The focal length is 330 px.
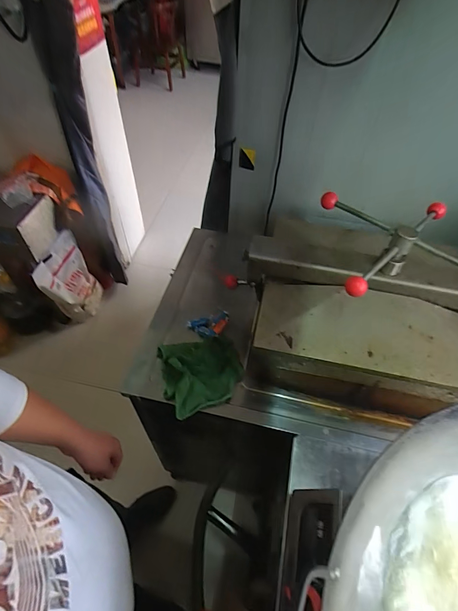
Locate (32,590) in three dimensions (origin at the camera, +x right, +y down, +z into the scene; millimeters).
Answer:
(-150, 217, 253)

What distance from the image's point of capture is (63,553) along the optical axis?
0.30m

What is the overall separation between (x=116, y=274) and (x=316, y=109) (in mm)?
1430

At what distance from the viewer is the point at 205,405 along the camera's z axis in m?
0.69

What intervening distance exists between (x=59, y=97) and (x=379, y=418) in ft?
5.01

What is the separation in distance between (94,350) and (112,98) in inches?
50.36

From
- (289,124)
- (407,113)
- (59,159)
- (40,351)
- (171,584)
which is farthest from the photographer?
(40,351)

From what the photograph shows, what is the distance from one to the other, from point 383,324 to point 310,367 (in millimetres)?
163

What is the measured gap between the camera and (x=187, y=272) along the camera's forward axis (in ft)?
3.67

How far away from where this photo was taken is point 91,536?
34.4 centimetres

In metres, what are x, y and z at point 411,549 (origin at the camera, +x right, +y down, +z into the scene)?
(0.202, 0.269, 0.365)

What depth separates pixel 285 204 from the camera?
135.7 centimetres

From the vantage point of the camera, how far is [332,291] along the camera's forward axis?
2.170 feet

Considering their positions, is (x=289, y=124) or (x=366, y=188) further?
(x=366, y=188)

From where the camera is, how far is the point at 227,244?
3.532 feet

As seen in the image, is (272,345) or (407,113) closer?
(272,345)

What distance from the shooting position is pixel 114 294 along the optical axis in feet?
6.56

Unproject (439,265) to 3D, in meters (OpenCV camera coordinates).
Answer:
(0.412, -0.079, 0.647)

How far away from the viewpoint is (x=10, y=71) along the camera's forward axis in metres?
1.24

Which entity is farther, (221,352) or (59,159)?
(59,159)

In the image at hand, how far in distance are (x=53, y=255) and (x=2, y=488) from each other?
151.1 centimetres

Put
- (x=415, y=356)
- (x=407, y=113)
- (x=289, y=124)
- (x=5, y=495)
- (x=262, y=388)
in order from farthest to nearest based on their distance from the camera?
(x=289, y=124), (x=407, y=113), (x=262, y=388), (x=415, y=356), (x=5, y=495)

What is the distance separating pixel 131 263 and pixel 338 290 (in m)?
1.73
